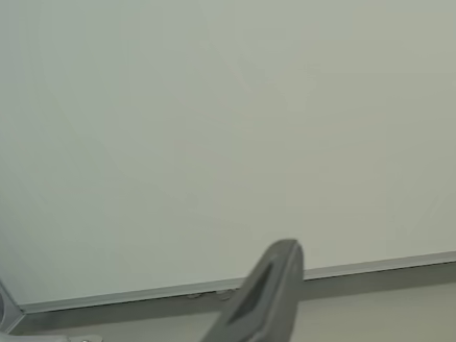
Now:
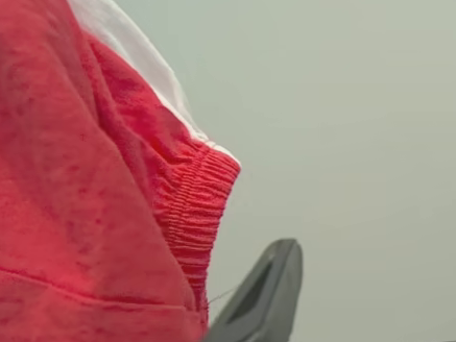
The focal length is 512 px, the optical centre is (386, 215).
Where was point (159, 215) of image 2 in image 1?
moved
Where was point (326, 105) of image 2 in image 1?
[288, 7]
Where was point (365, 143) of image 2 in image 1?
[331, 49]
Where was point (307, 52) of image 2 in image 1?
out of view
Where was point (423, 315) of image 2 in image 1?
[395, 229]
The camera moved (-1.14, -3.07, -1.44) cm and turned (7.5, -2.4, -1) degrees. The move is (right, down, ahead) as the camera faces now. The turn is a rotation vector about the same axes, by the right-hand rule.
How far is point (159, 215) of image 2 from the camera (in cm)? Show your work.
Same point in image 1: it moved, so can't triangulate
Depth by eye ≈ 17.2 cm
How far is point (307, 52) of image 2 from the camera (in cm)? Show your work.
Same point in image 1: out of view, so can't triangulate
Depth by eye ≈ 68.1 cm
